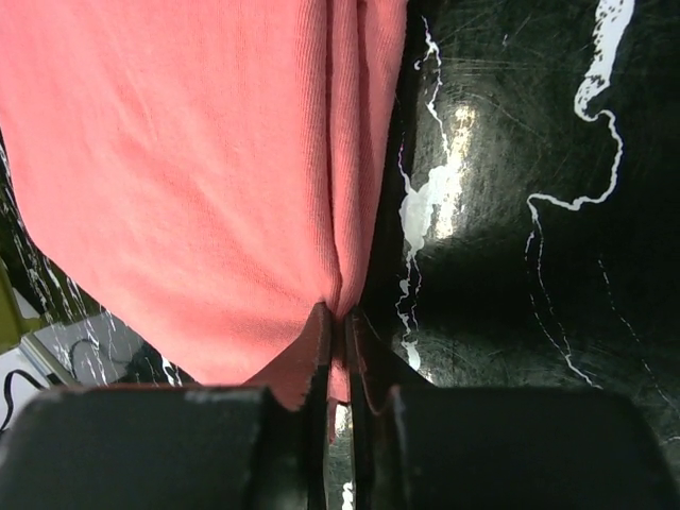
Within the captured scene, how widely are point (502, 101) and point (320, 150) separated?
0.046 meters

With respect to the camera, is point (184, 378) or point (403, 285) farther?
point (184, 378)

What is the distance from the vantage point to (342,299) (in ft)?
0.424

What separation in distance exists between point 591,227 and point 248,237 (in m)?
0.103

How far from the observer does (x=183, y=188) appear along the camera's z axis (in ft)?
0.509

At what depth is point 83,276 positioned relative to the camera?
23.8cm

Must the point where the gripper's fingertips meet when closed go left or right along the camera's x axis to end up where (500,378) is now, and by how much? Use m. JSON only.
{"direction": "right", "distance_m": 0.049}

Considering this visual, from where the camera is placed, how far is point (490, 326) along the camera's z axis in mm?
121

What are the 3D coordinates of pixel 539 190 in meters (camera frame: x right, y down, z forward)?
(0.047, -0.016, 0.099)

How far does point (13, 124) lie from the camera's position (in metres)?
0.232

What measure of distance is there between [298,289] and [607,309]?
89 mm

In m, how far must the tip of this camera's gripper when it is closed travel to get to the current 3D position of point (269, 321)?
0.027

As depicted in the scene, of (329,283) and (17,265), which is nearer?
(329,283)

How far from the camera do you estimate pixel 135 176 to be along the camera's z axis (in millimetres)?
170

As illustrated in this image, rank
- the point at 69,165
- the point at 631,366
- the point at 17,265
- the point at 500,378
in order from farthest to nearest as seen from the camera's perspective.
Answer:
1. the point at 17,265
2. the point at 69,165
3. the point at 500,378
4. the point at 631,366

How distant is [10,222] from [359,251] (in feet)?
1.644

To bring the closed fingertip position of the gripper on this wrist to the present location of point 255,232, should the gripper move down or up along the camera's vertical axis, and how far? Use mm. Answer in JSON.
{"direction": "up", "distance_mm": 29}

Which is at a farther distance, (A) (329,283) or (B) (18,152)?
(B) (18,152)

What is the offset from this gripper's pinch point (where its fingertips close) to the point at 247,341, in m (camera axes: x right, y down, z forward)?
(-0.037, 0.013, 0.015)

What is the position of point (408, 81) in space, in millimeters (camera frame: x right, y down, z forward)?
(17, -47, 110)

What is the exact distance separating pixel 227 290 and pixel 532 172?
11.5cm

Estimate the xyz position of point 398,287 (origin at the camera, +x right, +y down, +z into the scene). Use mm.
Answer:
(18, 9, 137)

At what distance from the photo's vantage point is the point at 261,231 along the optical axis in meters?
0.139

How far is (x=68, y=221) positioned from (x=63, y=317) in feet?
0.948

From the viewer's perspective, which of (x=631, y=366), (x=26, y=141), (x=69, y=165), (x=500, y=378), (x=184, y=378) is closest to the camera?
(x=631, y=366)

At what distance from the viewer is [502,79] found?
3.76 inches

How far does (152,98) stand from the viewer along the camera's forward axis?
0.147 m
